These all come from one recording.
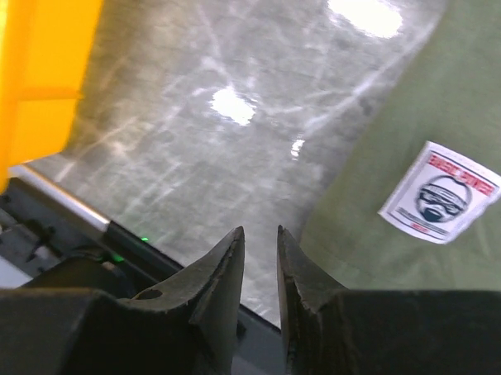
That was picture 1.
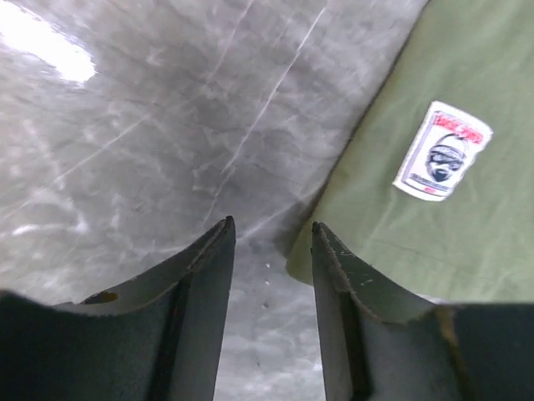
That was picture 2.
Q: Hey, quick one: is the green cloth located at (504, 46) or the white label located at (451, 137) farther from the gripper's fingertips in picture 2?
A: the green cloth
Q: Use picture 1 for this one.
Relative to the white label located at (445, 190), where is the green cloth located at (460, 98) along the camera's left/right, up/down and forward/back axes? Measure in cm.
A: 0.6 cm to the right / 4.2 cm up / 0.2 cm back
